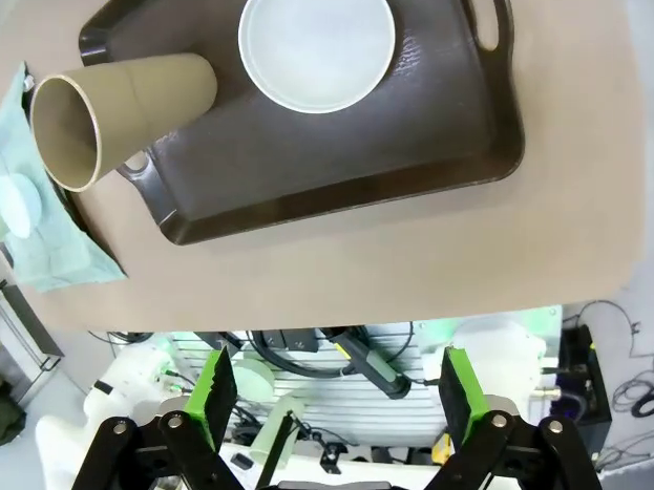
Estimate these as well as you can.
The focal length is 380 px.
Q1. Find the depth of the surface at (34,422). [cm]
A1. Somewhere near 287.2 cm.

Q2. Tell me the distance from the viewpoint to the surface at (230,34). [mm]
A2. It's roughly 303 mm from the lens.

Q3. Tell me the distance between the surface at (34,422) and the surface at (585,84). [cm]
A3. Straight line: 469.9 cm.

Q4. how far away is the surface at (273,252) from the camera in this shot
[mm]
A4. Close to 426 mm.

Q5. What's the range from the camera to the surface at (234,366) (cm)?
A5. About 74.6 cm from the camera.

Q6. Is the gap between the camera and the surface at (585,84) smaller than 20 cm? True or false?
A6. False

